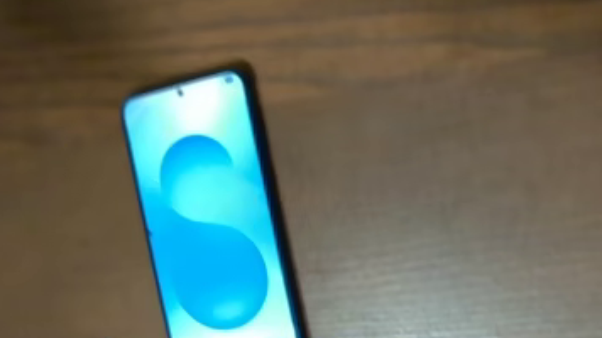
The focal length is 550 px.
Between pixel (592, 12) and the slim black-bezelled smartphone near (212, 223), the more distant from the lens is the slim black-bezelled smartphone near (212, 223).
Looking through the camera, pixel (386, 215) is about 27 cm away.
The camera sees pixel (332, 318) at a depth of 28 cm.
